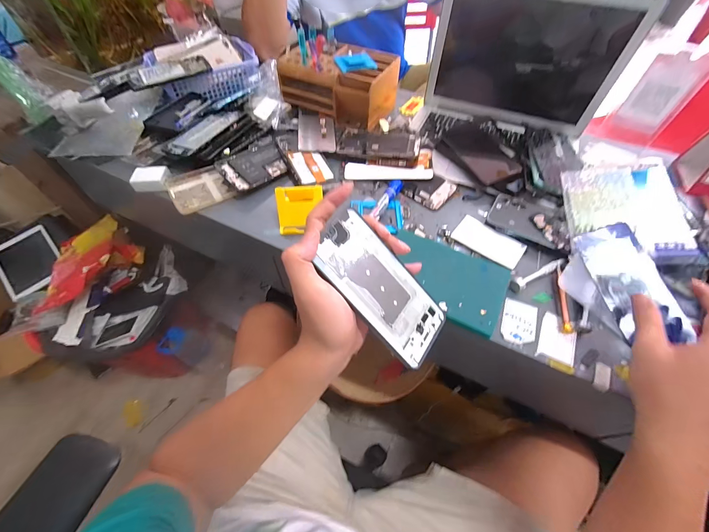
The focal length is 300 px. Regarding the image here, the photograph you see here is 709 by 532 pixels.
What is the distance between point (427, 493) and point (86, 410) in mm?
1137

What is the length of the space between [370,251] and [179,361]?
0.870 m

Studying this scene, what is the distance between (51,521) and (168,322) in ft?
1.727

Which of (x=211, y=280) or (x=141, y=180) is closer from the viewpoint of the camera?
(x=141, y=180)

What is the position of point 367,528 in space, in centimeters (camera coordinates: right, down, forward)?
(1.9, 38.6, 44.1)

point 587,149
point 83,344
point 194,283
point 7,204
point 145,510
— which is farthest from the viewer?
point 7,204

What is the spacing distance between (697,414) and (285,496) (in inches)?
19.06

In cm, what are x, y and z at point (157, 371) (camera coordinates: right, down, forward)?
(-58.0, 31.2, 88.2)

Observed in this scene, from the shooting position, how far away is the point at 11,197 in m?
1.077

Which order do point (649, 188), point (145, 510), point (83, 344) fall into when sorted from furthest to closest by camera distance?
point (83, 344) → point (649, 188) → point (145, 510)

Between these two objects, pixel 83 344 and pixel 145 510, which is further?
pixel 83 344

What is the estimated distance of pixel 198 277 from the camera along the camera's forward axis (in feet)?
3.030

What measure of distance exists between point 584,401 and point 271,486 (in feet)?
1.682

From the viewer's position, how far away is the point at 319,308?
0.826 feet

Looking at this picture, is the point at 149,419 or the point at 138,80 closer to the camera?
the point at 138,80

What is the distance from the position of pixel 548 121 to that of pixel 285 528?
828 millimetres

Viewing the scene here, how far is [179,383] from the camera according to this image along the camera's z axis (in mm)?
1081

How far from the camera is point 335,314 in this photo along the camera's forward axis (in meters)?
0.256

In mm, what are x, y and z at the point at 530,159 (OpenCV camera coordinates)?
(304, -183, 516)

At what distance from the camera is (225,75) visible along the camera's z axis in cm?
65.9

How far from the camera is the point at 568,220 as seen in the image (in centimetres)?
45.3

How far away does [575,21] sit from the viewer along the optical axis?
1.037 m

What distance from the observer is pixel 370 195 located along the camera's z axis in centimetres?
52.0
